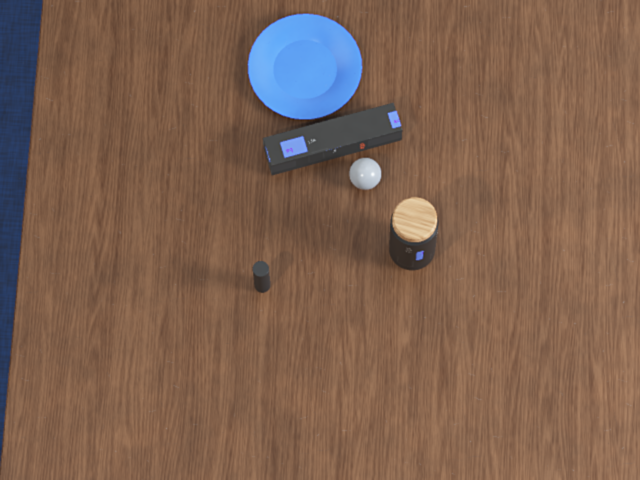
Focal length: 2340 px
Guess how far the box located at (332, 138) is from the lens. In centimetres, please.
316 cm.

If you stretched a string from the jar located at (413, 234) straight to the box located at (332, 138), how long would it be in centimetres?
22 cm.

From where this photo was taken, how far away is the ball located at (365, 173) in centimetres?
314 cm.

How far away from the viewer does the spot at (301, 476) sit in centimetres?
305 cm.

